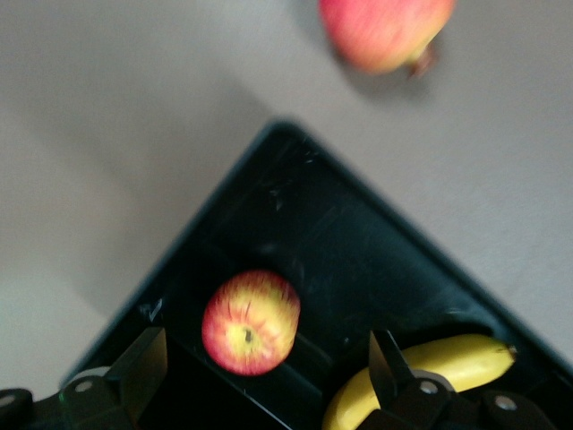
The TCP, moving up or down in the tool frame to center on the banana, needs to go 5.6 centimetres down.
To line up with the banana, the gripper must shift right.
Ignoring sideways offset, the banana is ahead of the fingertips along the approach axis by 9.8 centimetres.
The forward offset of the apple at (252, 313) from the gripper's fingertips along the tool axis is 7.3 centimetres.
